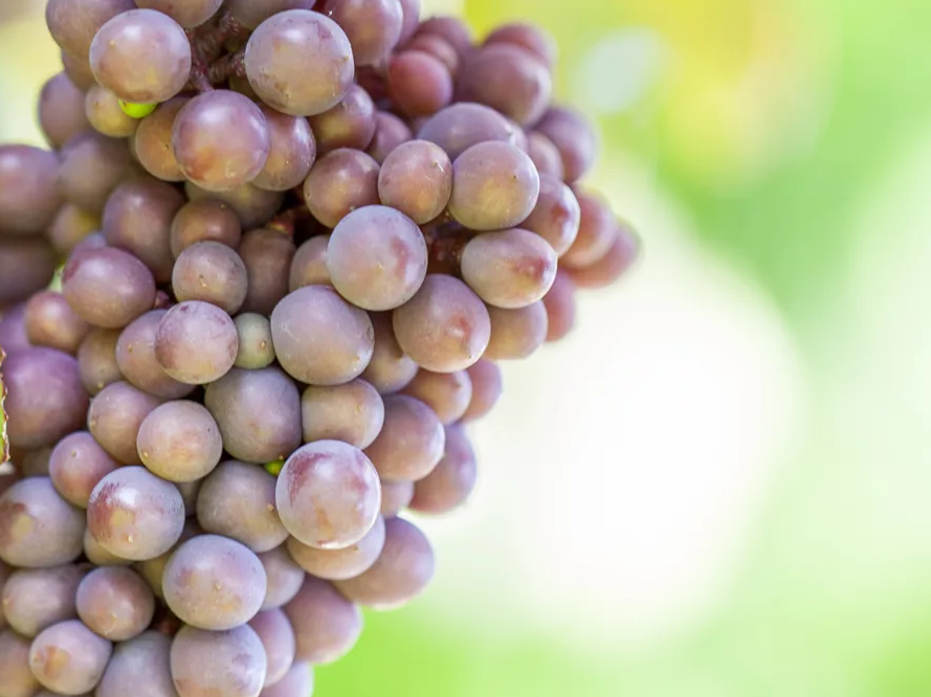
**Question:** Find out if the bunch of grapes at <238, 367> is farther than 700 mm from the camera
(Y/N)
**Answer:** N

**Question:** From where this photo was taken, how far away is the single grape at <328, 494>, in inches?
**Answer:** 11.4 in

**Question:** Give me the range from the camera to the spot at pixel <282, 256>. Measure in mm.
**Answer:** 310 mm

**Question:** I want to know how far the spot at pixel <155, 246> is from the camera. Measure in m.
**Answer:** 0.313 m

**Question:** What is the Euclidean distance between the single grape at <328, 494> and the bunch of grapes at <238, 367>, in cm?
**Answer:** 2.6 cm

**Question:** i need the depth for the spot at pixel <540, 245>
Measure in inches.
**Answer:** 11.7 in

